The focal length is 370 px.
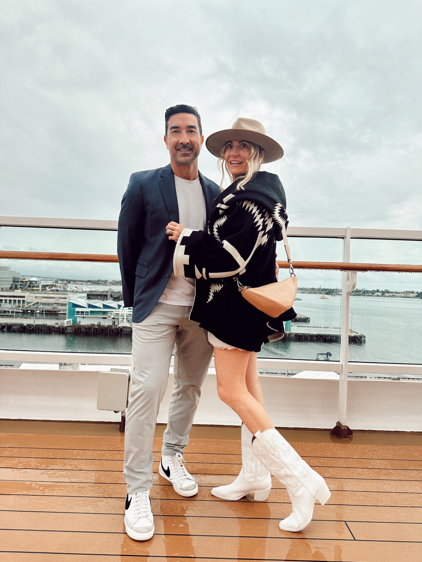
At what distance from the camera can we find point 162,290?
1309 mm

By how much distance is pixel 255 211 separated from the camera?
45.6 inches

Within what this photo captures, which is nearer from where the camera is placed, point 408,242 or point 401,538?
point 401,538

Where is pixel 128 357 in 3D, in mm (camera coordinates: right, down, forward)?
(-483, 446, 2150)

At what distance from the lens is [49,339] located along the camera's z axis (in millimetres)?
2174

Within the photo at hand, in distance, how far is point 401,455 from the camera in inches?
71.1

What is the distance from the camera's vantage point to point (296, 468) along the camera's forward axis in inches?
46.0

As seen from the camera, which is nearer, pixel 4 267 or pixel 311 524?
pixel 311 524

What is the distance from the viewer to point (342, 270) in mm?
1915

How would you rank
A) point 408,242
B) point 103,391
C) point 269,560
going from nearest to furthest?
point 269,560 < point 103,391 < point 408,242

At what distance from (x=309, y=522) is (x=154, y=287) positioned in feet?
3.05

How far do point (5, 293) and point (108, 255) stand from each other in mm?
788

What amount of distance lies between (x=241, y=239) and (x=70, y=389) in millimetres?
1543

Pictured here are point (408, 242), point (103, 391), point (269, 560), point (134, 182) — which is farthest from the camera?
point (408, 242)

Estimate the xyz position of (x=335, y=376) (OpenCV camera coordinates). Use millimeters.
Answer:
(744, 570, 2199)

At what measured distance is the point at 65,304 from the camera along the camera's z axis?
2.15 metres

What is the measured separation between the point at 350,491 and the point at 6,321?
197 centimetres

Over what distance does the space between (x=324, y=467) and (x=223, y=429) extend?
1.90 ft

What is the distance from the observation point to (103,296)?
2164 millimetres

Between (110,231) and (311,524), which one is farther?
(110,231)

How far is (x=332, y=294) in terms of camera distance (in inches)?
85.5

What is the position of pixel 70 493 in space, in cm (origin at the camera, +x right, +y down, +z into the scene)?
(-52, 79, 137)

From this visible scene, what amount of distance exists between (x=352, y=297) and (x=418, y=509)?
3.53 feet
